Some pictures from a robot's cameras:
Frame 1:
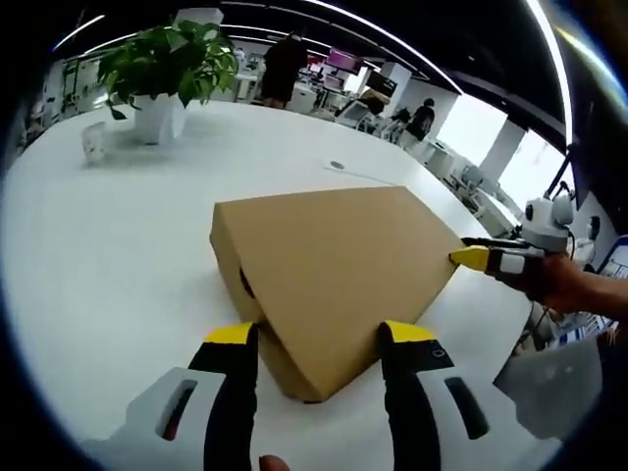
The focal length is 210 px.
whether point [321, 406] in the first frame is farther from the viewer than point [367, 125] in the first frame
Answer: Nope.
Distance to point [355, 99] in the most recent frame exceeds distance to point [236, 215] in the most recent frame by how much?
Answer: 2.02 metres.
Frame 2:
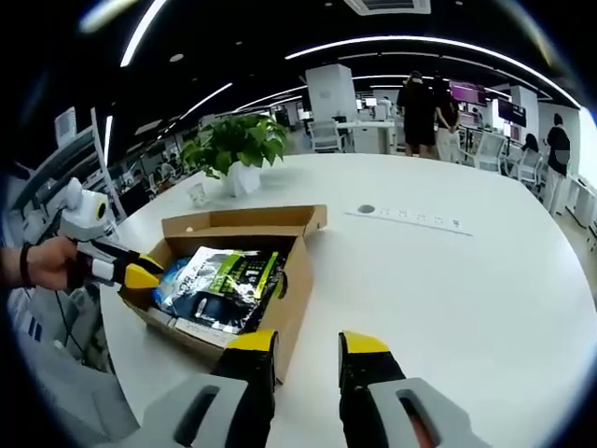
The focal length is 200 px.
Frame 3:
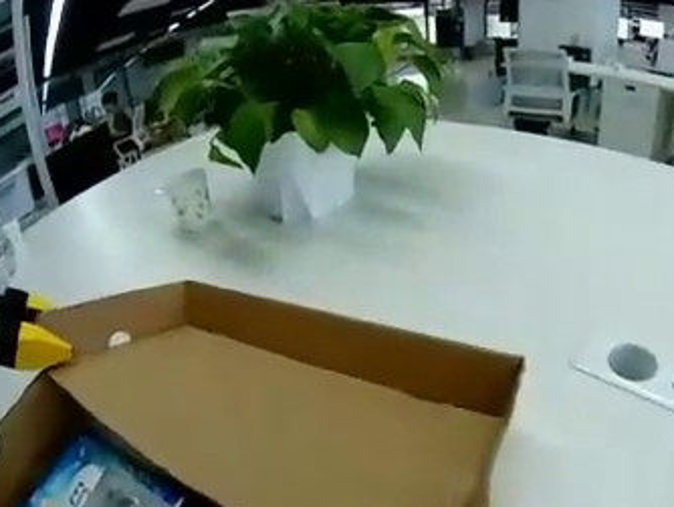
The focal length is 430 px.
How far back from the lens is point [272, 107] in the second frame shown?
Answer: 4.99 metres.
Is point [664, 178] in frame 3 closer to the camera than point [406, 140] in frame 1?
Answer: Yep.
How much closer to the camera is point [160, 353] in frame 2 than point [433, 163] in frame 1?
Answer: 4.03 metres.
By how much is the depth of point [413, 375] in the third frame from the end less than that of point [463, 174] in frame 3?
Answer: 0.59 metres.
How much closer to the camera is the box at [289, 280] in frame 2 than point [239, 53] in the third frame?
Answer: 0.22 metres.
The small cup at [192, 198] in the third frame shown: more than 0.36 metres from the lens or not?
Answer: Yep.
